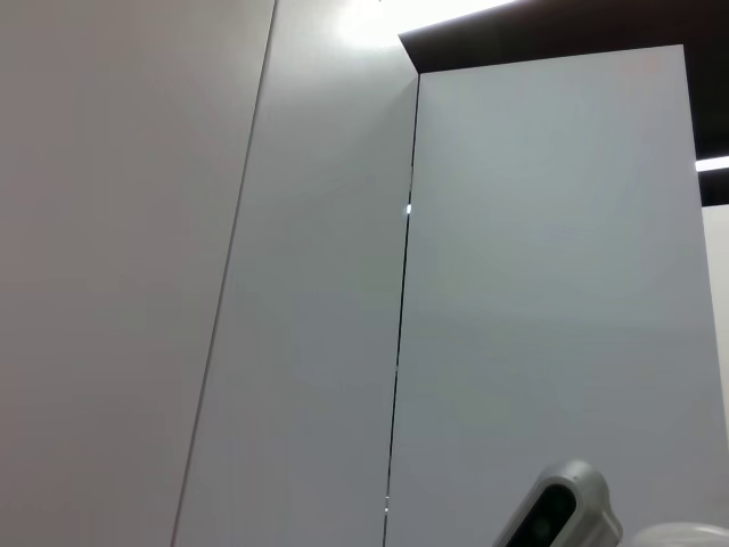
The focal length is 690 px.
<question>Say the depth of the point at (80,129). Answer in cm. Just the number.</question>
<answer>45.9</answer>
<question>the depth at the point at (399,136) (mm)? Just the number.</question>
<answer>1037</answer>
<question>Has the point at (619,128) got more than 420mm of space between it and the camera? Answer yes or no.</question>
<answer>yes</answer>
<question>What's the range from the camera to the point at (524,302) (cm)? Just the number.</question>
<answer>92.9</answer>
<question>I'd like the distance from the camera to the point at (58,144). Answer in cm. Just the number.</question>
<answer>44.2</answer>
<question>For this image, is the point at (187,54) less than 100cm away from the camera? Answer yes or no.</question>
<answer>yes</answer>
